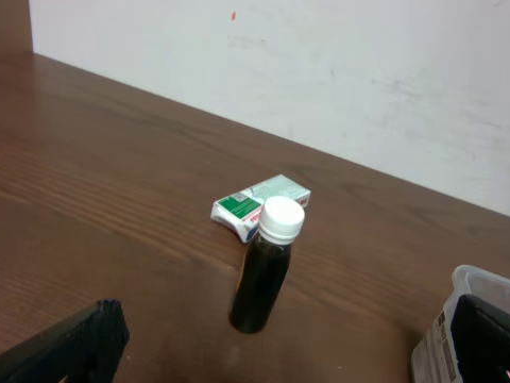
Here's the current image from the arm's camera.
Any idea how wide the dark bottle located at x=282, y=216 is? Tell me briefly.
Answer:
The real width of the dark bottle located at x=282, y=216 is roughly 32 mm.
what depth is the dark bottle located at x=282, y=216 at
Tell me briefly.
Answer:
The z-distance from the camera to the dark bottle located at x=282, y=216 is 230 mm.
